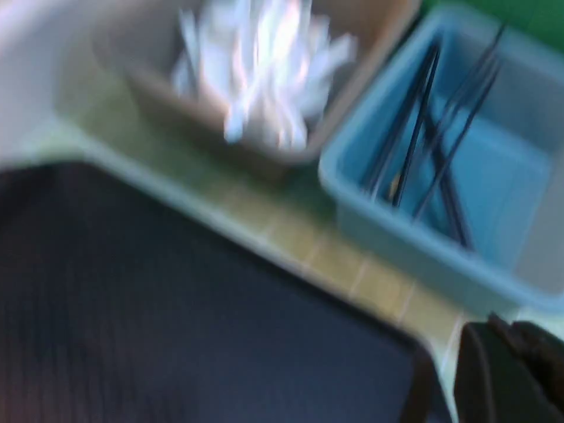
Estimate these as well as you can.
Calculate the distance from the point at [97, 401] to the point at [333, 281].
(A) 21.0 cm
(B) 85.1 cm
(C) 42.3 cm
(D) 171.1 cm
(A)
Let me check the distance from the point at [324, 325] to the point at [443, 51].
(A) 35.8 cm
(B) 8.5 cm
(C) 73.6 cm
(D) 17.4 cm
(A)
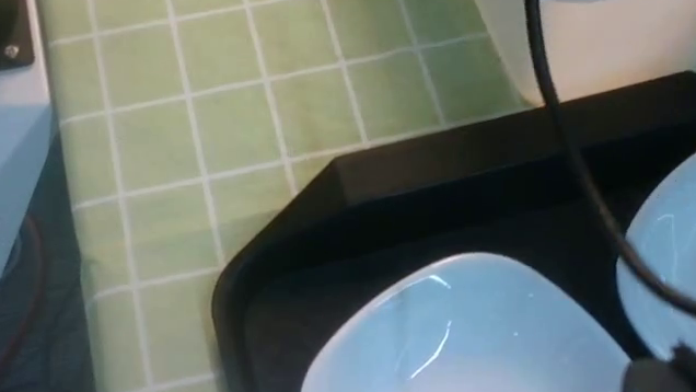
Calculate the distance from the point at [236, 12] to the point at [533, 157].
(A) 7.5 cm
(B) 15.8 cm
(B)
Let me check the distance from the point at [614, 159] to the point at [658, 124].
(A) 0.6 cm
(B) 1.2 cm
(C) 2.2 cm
(C)
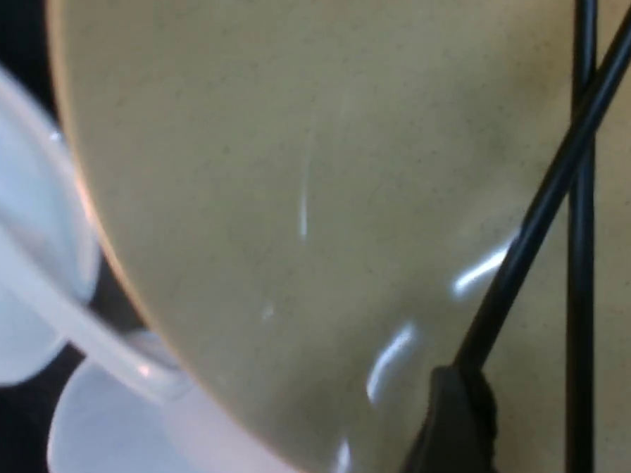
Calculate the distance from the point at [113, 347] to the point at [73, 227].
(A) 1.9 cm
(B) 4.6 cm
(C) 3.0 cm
(B)
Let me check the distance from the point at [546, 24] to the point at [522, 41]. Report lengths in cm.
0.7 cm
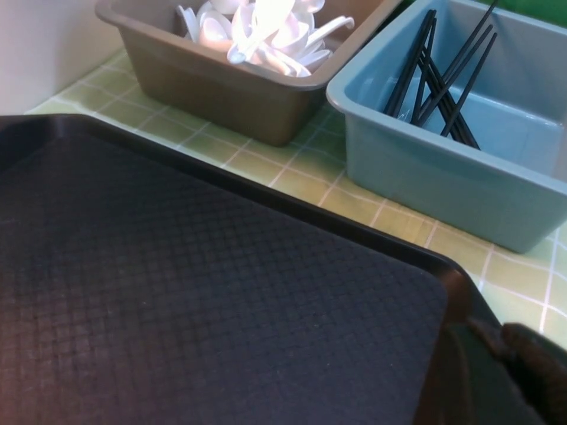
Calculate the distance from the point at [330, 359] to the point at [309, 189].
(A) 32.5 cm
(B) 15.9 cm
(B)
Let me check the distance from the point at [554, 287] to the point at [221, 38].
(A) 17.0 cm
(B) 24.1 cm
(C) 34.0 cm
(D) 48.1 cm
(C)
